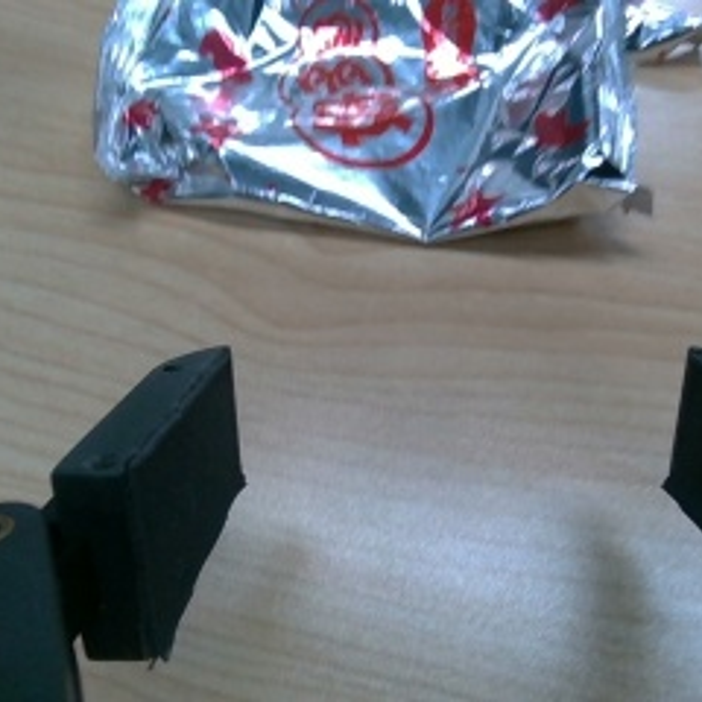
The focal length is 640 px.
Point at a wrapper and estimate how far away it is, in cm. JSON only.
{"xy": [367, 109], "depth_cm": 17.1}
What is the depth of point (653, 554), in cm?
11.7
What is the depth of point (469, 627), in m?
0.11
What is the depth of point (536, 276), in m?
0.16
